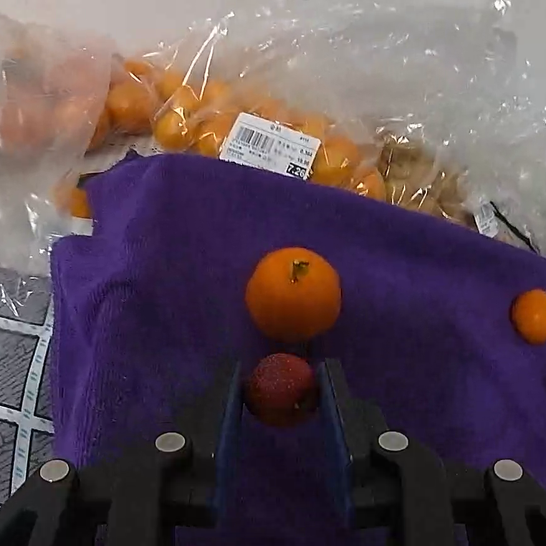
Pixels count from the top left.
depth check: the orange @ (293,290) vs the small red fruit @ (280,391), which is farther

the orange

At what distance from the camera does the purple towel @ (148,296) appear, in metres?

0.135 metres

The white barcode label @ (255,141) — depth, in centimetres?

23.4 centimetres

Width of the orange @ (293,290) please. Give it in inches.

1.6 inches

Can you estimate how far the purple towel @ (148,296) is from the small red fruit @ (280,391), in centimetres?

6.0 centimetres

